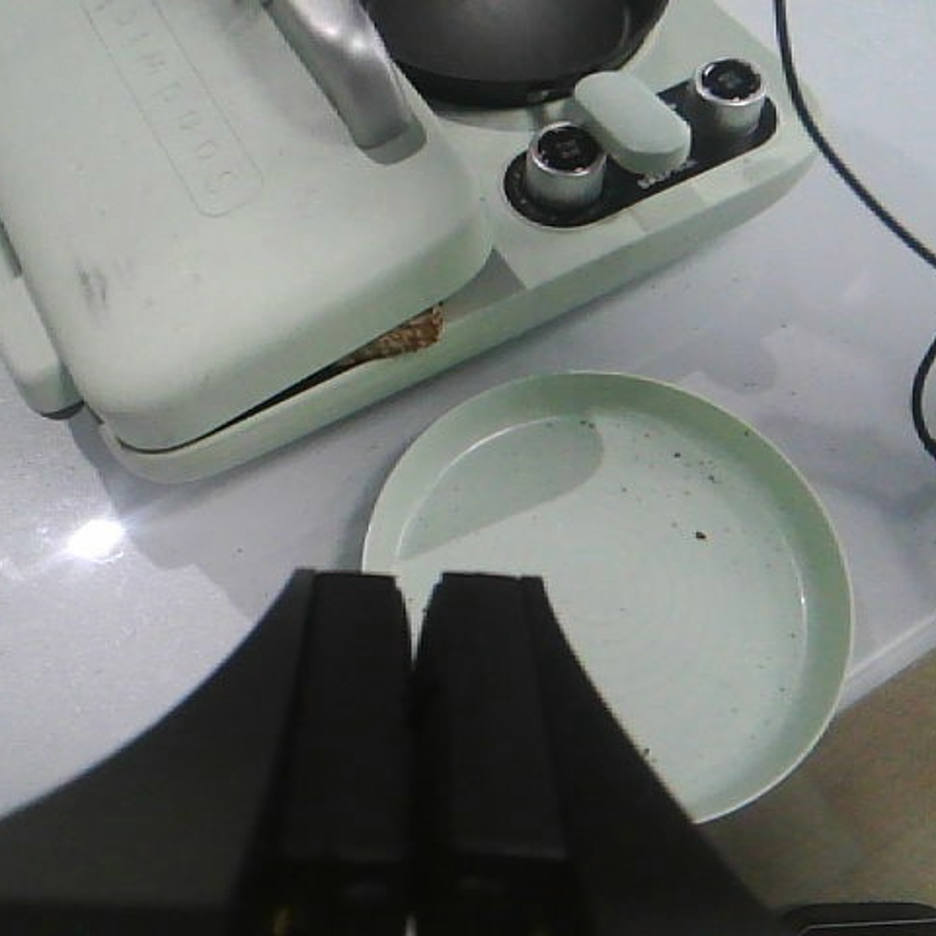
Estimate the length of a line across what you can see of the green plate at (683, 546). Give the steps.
Actual span ≈ 18.3 cm
Edge pixels: (436, 421), (835, 702)
Span in pixels = √((835 - 436)² + (702 - 421)²) = 488 px
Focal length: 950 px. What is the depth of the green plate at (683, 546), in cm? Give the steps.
Distance = focal length · actual span / span in pixels = 950 · 18.3 / 488 = 35.6 cm
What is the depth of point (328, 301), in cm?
33.7
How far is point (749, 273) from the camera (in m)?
0.464
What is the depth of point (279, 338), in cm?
33.6
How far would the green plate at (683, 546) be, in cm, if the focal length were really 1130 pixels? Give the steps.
Distance = focal length · actual span / span in pixels = 1130 · 18.3 / 488 = 42.4 cm
